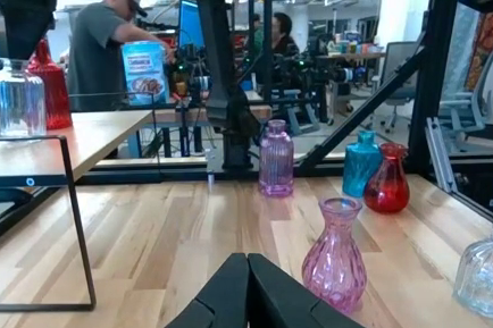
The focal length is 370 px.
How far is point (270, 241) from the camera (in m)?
0.508
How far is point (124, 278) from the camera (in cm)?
43.9
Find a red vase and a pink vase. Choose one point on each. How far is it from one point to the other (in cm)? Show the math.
Red vase: at (387, 186), depth ≈ 56.3 cm
Pink vase: at (334, 270), depth ≈ 34.0 cm
Difference across the image ≈ 17.8 cm
Depth difference = 56.3 - 34.0 = 22.3 cm
Distance = √(difference across the image² + depth difference²) = √(17.8² + 22.3²) = 28.5 cm
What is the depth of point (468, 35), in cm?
463.4
